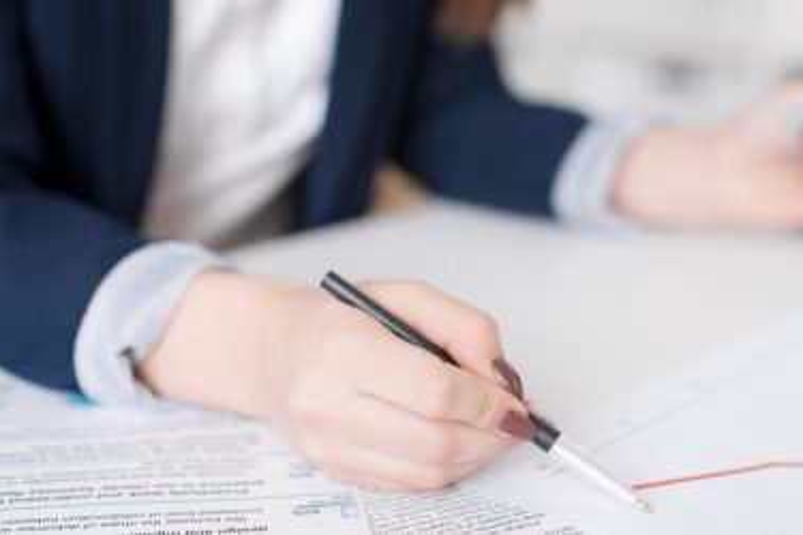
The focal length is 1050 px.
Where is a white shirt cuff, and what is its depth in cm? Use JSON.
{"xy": [133, 319], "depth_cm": 40.5}
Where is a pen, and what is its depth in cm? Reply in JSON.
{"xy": [542, 426], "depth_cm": 35.3}
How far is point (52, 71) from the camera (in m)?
0.562
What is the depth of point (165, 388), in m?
0.416
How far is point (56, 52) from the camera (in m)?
0.555
